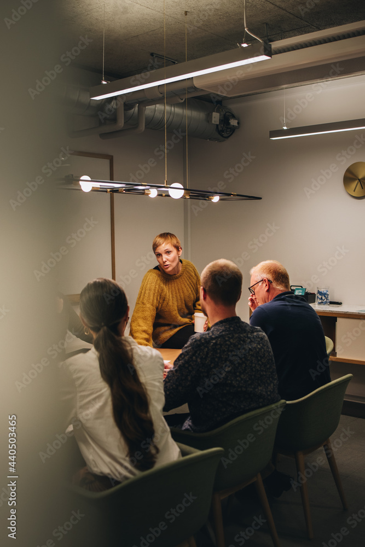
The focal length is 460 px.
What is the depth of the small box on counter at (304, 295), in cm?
468.4
